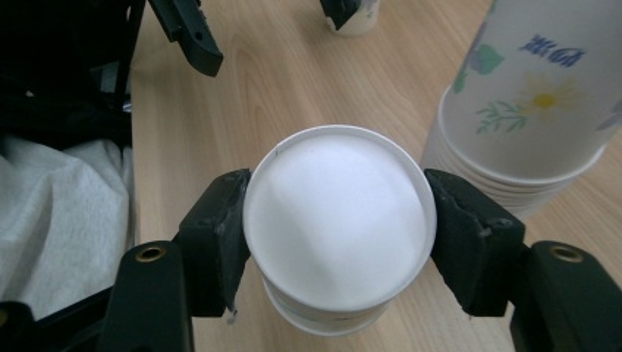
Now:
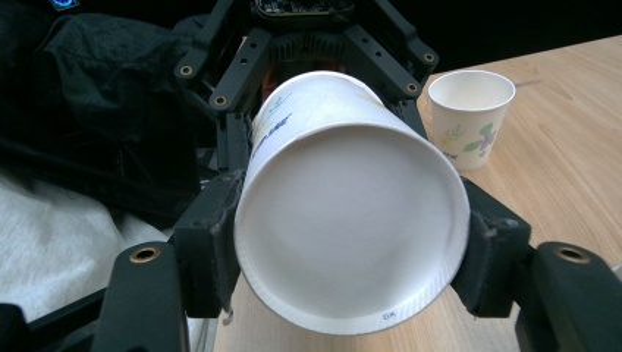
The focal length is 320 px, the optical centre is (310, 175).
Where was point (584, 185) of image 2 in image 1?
[455, 34]
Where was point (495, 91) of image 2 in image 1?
out of view
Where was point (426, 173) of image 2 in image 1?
moved
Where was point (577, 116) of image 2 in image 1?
out of view
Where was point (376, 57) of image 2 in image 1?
out of view
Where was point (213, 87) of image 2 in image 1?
out of view
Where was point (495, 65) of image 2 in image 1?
out of view
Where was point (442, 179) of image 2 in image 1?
moved
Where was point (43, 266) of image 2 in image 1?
out of view
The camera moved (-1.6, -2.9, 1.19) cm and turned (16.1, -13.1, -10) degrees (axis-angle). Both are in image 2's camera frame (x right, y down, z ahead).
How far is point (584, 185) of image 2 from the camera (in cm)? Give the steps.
Match in image 1: (455, 34)
Lens distortion: small
With the camera's turn undone = (455, 34) rotated by (-16.1, 13.1, 10) degrees = (557, 154)
Parallax in y = 154 - 185 = -31 px
Pixels from centre = 154 - 175 = -21 px
Depth = (focal length * move down - pixels from centre * move ahead) / parallax = (320 * (-2.9) - (-21) * 1.19) / (-31) = (-928 - (-24.99)) / (-31) = -903.01 / (-31) = 29.1 cm
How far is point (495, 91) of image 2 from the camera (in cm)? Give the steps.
Match in image 1: out of view, so can't triangulate
Depth ≈ 30.4 cm
